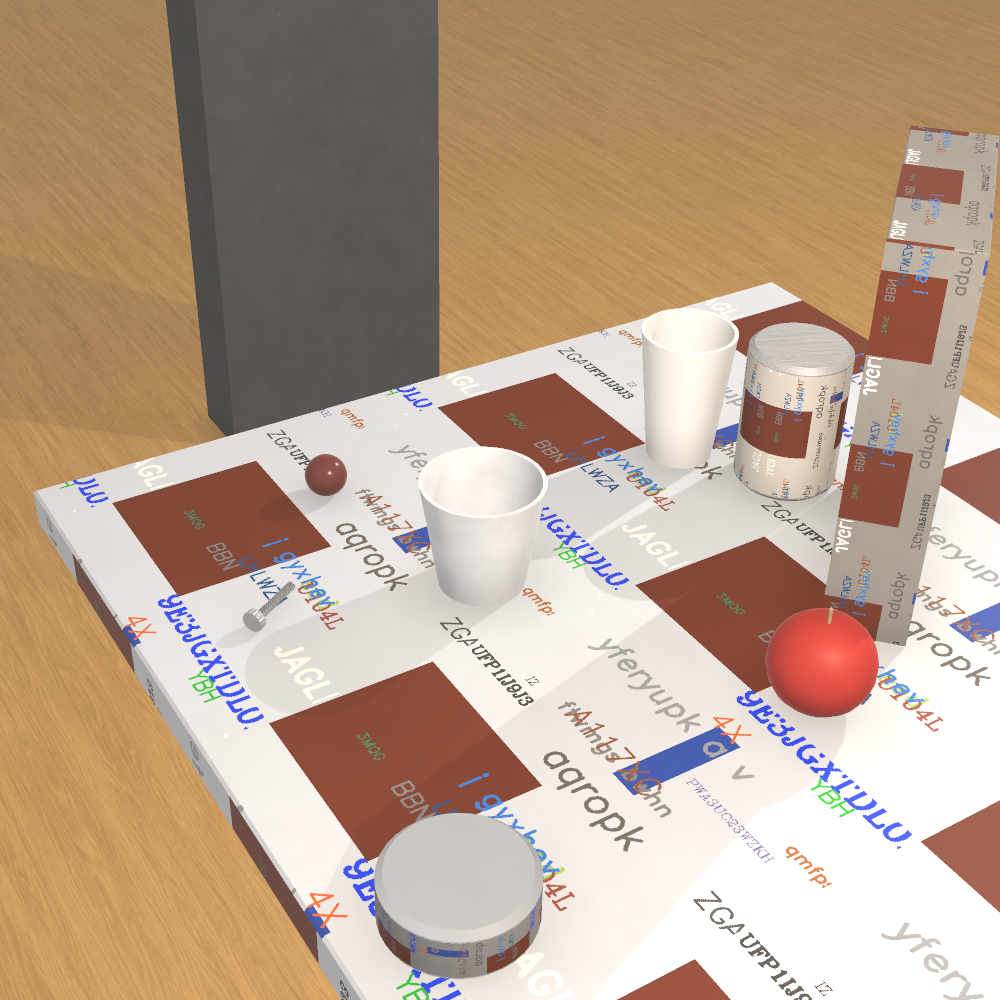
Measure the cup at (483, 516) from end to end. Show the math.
True size ~ 10.5 cm
Edges: (483, 447), (483, 605)
Size in pixels = 605 - 447 = 158 px
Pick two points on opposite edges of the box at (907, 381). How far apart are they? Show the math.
True size ~ 5.4 cm
Edges: (863, 373), (959, 392)
Size in pixels = sqrt((959 - 863)**2 + (392 - 373)**2) = 98 px
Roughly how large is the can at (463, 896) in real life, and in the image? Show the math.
True size ~ 8.2 cm
Edges: (375, 896), (541, 896)
Size in pixels = 541 - 375 = 166 px
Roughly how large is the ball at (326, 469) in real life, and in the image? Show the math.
True size ~ 2.9 cm
Edges: (326, 454), (326, 495)
Size in pixels = 495 - 454 = 41 px
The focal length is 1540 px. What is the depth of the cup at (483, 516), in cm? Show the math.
Depth = focal length * true size / size in pixels = 1540 * 10.5 / 158 = 102.3 cm
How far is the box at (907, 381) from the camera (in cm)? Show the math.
Depth = focal length * true size / size in pixels = 1540 * 5.4 / 98 = 84.9 cm
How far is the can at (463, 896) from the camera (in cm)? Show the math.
Depth = focal length * true size / size in pixels = 1540 * 8.2 / 166 = 76.1 cm
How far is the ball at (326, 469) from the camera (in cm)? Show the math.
Depth = focal length * true size / size in pixels = 1540 * 2.9 / 41 = 108.9 cm
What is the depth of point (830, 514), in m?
1.10
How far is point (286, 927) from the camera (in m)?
1.74
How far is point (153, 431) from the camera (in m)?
2.62
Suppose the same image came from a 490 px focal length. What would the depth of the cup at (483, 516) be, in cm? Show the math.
Depth = focal length * true size / size in pixels = 490 * 10.5 / 158 = 32.6 cm
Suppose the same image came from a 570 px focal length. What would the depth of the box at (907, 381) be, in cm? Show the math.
Depth = focal length * true size / size in pixels = 570 * 5.4 / 98 = 31.4 cm
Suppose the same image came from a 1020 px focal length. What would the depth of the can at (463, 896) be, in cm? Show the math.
Depth = focal length * true size / size in pixels = 1020 * 8.2 / 166 = 50.4 cm
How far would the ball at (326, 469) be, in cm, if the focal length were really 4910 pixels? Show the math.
Depth = focal length * true size / size in pixels = 4910 * 2.9 / 41 = 347.3 cm
